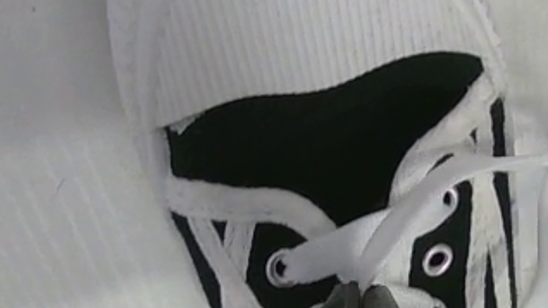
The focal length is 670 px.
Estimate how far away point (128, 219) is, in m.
0.188
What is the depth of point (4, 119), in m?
0.165
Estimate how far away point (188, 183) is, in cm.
14.5
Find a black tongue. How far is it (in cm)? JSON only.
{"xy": [331, 147], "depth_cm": 14.8}
